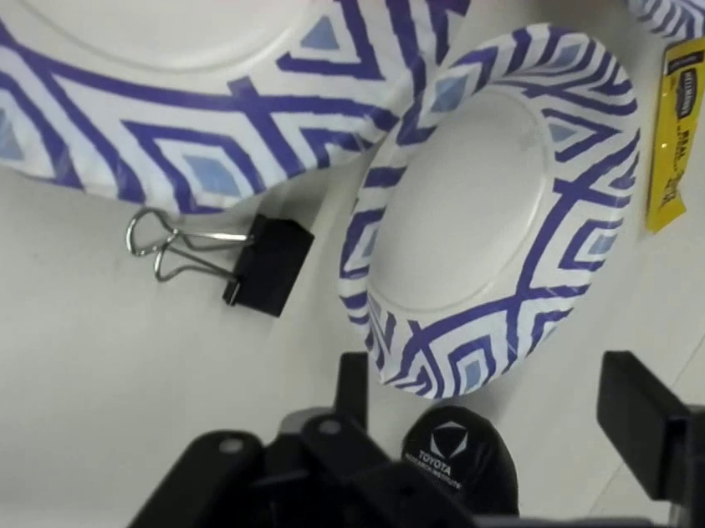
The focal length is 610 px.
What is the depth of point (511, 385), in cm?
36.9
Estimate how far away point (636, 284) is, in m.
0.40
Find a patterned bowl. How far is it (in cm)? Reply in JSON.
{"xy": [497, 190], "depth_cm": 26.9}
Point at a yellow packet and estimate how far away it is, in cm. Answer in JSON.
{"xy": [687, 65], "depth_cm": 30.4}
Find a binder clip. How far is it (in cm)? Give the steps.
Position in the image: (278, 241)
Opposite edges: (126, 230), (298, 272)
Span in pixels = √((298 - 126)² + (272 - 230)²) = 177 px
Real span ≈ 5.6 cm
Distance from the camera = focal length · real span / span in pixels = 610 · 5.6 / 177 = 19.3 cm
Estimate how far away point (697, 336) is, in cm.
50.2
